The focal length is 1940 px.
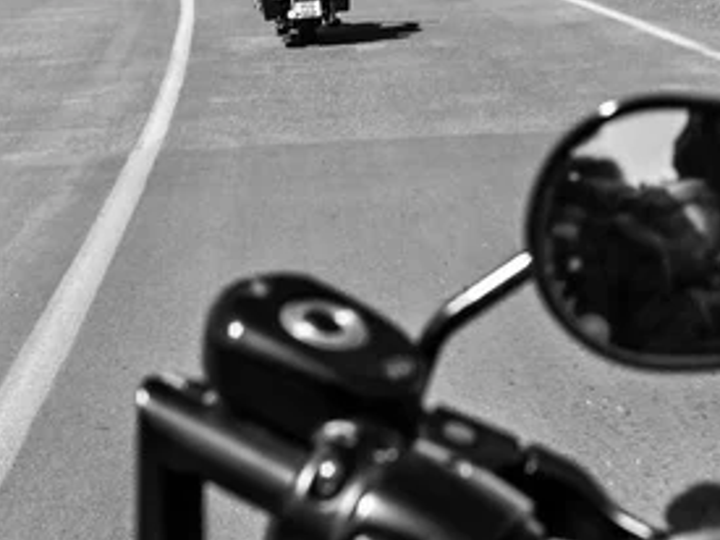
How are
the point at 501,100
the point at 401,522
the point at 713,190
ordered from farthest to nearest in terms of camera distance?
the point at 501,100
the point at 713,190
the point at 401,522

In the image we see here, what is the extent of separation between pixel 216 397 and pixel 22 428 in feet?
14.4

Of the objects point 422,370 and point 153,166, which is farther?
point 153,166

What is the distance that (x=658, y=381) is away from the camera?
643 cm

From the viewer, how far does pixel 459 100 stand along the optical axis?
1306 cm

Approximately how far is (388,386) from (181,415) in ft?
0.65

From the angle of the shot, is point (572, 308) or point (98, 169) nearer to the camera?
point (572, 308)

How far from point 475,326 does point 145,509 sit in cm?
546

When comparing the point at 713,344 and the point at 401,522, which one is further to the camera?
the point at 713,344

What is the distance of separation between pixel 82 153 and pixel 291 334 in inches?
400

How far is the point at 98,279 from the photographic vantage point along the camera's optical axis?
807 centimetres

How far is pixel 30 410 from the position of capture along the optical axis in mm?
6188

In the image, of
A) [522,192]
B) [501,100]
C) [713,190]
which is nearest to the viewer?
[713,190]

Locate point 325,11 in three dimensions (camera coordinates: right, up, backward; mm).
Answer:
(-302, 2293, -17240)

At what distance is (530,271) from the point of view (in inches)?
68.4

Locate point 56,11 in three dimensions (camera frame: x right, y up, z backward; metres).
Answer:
(-3.58, 3.05, -22.73)

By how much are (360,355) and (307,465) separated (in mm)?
126

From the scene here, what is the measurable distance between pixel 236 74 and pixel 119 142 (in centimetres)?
358

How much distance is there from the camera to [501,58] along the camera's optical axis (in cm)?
1522

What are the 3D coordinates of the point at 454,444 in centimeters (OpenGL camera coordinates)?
(8, -15, -170)

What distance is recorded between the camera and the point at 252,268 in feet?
26.3

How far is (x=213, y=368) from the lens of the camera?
1679 millimetres

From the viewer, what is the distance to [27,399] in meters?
6.32
